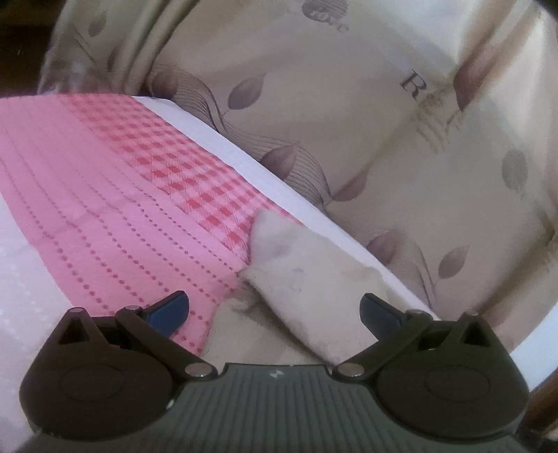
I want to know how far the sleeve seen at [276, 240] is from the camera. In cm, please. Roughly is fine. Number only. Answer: 26
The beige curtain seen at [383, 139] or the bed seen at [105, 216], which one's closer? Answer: bed
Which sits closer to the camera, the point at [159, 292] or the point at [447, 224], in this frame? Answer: point at [159, 292]
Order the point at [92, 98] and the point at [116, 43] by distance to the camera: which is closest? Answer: point at [92, 98]
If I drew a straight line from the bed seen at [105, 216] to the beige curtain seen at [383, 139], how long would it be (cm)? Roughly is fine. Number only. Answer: 41
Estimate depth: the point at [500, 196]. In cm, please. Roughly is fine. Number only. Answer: 36
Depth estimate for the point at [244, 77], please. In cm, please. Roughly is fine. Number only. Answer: 42
